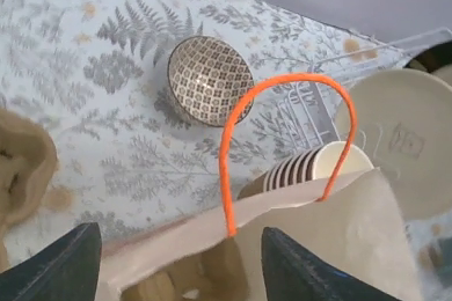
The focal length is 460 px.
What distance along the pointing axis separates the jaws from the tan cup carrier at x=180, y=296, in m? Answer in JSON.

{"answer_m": 0.148}

